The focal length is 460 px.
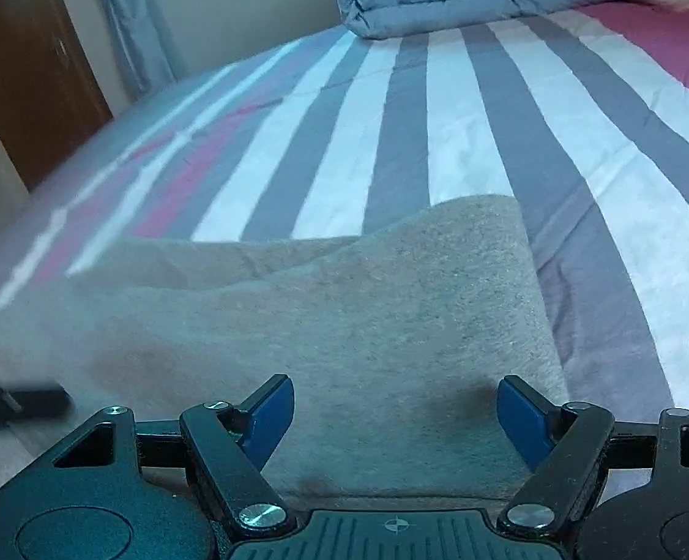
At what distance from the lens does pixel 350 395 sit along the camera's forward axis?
0.191m

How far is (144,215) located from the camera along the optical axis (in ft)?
1.503

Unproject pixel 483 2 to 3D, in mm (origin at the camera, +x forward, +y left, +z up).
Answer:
(653, -227, 482)

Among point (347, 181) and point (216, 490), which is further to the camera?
point (347, 181)

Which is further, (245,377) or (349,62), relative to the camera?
(349,62)

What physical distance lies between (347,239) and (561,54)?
1.215ft

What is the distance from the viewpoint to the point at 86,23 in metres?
1.497

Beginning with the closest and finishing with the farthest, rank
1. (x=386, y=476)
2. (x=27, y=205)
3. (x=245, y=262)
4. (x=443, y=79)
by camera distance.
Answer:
(x=386, y=476) → (x=245, y=262) → (x=443, y=79) → (x=27, y=205)

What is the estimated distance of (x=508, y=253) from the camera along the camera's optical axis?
0.649 ft

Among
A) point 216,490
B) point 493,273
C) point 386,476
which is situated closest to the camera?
point 216,490

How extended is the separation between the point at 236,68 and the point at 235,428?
117.0 cm

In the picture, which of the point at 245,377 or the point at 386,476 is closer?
the point at 386,476

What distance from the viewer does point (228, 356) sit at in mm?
229

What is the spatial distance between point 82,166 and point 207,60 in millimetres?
965

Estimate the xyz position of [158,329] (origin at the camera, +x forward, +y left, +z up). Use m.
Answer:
(0.261, 0.115, -0.030)

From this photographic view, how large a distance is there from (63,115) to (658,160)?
2.306 m

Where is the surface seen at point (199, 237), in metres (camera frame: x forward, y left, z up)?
(0.364, 0.121, 0.035)

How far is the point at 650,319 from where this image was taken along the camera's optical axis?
6.59 inches

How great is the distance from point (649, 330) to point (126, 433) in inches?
7.63

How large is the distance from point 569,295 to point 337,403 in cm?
11.8

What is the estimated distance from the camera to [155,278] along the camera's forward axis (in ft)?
1.032

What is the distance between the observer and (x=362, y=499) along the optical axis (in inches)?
6.17

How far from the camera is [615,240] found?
0.681 ft
